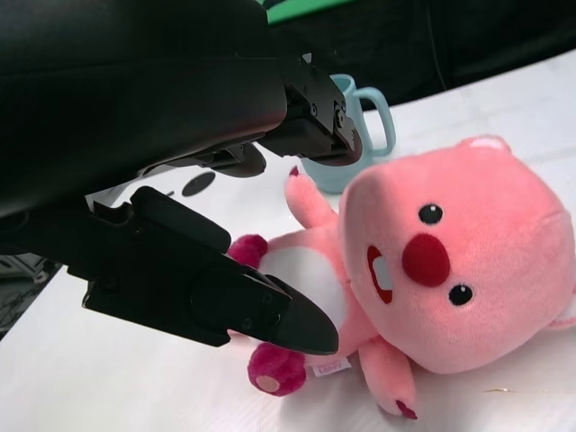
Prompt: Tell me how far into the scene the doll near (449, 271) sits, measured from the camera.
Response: About 0.141 meters from the camera.

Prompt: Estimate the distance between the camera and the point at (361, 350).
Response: The depth is 0.197 meters.

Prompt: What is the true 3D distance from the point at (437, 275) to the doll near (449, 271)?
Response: Around 0.005 meters.

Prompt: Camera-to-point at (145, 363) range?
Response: Roughly 0.294 meters from the viewpoint.

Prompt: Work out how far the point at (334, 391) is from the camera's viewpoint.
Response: Depth: 0.221 meters.

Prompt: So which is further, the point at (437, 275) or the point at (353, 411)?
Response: The point at (353, 411) sits farther back.

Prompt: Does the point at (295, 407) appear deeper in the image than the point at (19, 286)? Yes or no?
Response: No.

